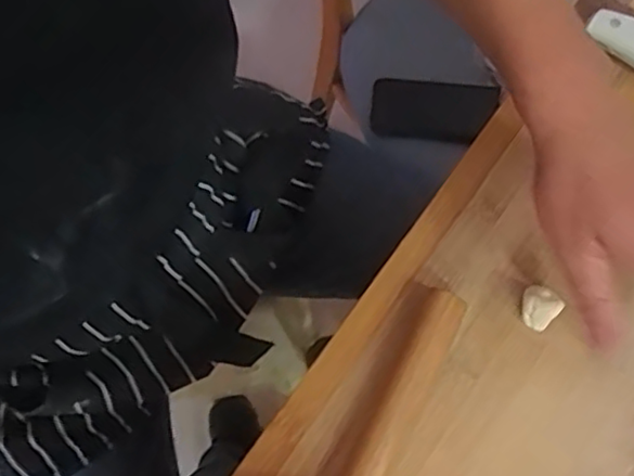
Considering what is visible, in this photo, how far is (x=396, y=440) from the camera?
38.3 centimetres

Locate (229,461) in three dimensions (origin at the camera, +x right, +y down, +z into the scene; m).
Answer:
(-0.117, 0.297, 0.926)

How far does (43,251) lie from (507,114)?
0.993ft

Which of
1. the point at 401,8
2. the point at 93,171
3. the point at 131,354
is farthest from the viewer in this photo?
the point at 401,8

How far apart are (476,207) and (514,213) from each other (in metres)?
0.02

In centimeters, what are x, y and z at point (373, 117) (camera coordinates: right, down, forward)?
(6.6, -14.0, 81.2)

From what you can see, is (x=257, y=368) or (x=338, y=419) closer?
(x=338, y=419)

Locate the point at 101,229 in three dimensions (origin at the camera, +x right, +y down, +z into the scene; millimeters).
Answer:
(-126, -5, 407)

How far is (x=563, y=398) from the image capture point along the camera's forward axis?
41.0cm

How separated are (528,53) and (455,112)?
46.4cm

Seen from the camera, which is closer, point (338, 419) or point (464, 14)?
point (464, 14)

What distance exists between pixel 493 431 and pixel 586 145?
0.573 ft

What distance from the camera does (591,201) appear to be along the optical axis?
33.6 centimetres

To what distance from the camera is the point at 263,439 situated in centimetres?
40.8

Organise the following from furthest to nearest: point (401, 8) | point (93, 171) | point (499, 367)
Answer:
point (401, 8), point (499, 367), point (93, 171)

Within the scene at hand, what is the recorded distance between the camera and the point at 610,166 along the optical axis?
330 millimetres

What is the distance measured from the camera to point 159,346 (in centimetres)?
57.5

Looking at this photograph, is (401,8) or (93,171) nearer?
(93,171)

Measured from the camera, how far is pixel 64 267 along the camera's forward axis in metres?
0.40

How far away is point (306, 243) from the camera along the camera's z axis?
2.059 ft

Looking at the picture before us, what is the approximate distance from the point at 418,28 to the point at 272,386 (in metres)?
0.57

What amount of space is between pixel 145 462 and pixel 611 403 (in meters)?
0.38

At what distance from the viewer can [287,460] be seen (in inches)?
15.88
